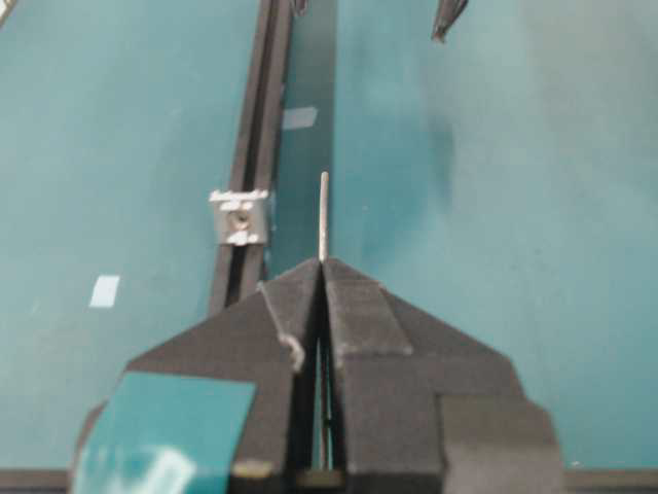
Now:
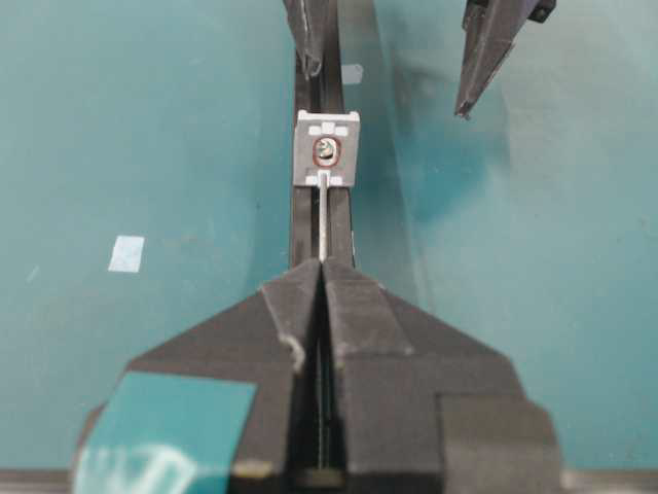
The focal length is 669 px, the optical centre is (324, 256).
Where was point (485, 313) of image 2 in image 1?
hidden
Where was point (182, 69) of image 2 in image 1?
[163, 120]
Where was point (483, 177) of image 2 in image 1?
[406, 213]
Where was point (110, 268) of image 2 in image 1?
[91, 304]
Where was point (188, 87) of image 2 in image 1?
[167, 138]
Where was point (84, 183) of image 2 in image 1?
[77, 230]
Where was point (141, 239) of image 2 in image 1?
[117, 277]
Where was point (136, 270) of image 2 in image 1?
[112, 305]
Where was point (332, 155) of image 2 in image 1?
[245, 221]
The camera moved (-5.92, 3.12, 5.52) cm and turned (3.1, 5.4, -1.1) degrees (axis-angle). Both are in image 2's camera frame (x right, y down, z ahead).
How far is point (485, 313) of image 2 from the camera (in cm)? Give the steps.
Match in image 1: hidden, so can't triangulate
Depth by eye ≈ 23.7 cm
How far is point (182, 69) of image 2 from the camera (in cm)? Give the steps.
Match in image 1: (163, 120)
Lens distortion: small
Corrected for the turn = (163, 120) rotated by (-3.1, -5.4, 1.1) degrees = (99, 150)
Shift in x = 99 − 182 = -83 px
Pixels from centre = 99 − 324 = -225 px
Depth = (focal length × move right − pixels from centre × move ahead) ÷ shift = (669 × (-5.92) − (-225) × 5.52) ÷ (-83) = (-3960.48 − (-1242)) ÷ (-83) = -2718.48 ÷ (-83) = 32.8 cm
